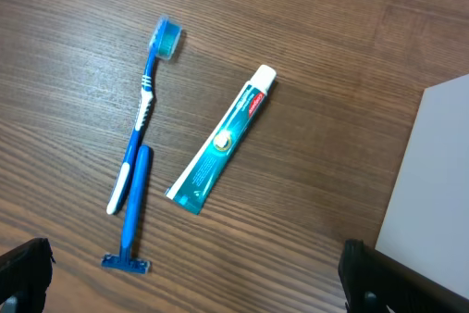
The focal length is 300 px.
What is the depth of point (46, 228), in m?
0.28
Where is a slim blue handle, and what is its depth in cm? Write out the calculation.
Position in the image: (144, 154)
Edge pixels: (125, 254), (146, 145)
Apparent size = sqrt((146 - 125)**2 + (254 - 145)**2) = 111 px
Real size ~ 9.5 cm
Depth = focal length * real size / apparent size = 300 * 9.5 / 111 = 25.7 cm
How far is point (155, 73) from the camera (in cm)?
28.2
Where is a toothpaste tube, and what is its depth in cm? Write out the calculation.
Position in the image: (191, 187)
Edge pixels: (180, 205), (267, 66)
Apparent size = sqrt((267 - 180)**2 + (205 - 66)**2) = 164 px
Real size ~ 14.4 cm
Depth = focal length * real size / apparent size = 300 * 14.4 / 164 = 26.3 cm
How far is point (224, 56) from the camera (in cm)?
28.0
